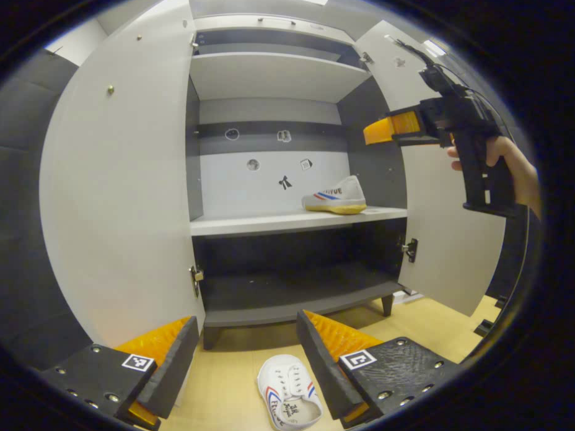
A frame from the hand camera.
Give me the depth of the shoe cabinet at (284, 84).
505 mm.
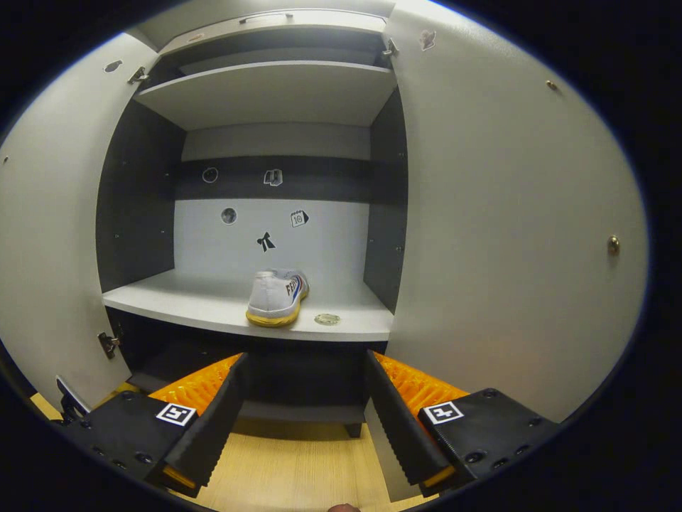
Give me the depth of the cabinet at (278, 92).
324 mm.
